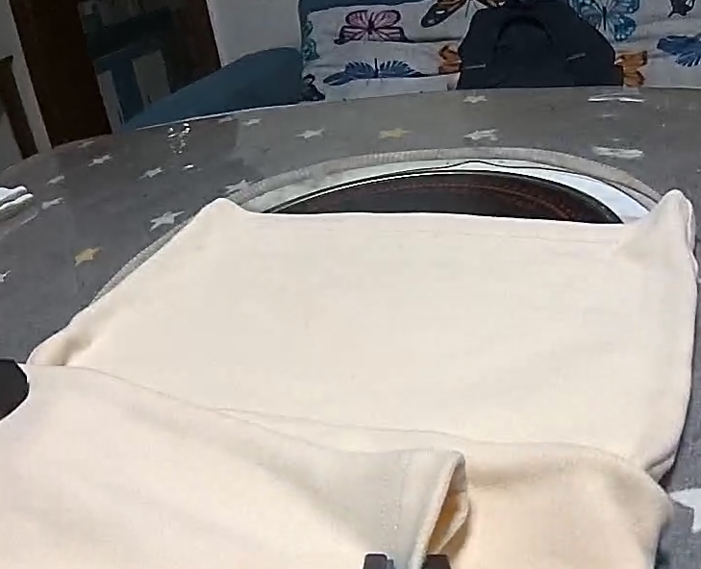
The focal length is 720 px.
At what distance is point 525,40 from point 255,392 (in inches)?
58.28

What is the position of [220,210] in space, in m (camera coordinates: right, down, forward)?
(-0.080, -0.047, 0.439)

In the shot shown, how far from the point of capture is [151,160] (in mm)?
654

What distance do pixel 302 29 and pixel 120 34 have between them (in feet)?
5.657

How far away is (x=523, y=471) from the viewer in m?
0.165

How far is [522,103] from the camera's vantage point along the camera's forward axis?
58.5 cm

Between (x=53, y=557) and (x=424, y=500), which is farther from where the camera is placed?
(x=53, y=557)

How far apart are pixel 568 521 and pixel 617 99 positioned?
488mm

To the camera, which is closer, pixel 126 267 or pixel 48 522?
pixel 48 522

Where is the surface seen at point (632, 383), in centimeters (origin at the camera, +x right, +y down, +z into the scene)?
(9.4, 3.1, 22.5)

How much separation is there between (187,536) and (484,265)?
0.199 meters

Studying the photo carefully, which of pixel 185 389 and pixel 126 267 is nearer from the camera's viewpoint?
pixel 185 389

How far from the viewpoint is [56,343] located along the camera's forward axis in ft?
1.055

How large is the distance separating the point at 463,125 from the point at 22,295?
1.132 ft

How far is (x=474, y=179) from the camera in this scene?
0.448m

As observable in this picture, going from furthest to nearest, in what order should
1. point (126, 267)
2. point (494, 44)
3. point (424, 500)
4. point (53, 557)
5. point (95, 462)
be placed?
point (494, 44) > point (126, 267) > point (95, 462) > point (53, 557) > point (424, 500)

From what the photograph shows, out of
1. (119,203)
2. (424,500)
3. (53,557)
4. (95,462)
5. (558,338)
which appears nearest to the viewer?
(424,500)

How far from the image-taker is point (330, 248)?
0.375 meters

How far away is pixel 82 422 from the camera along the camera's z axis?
9.35 inches

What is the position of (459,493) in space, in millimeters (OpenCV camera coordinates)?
(25, 49, 162)

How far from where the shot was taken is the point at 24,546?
196 mm

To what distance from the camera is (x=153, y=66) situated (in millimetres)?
3559

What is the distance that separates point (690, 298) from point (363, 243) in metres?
0.171
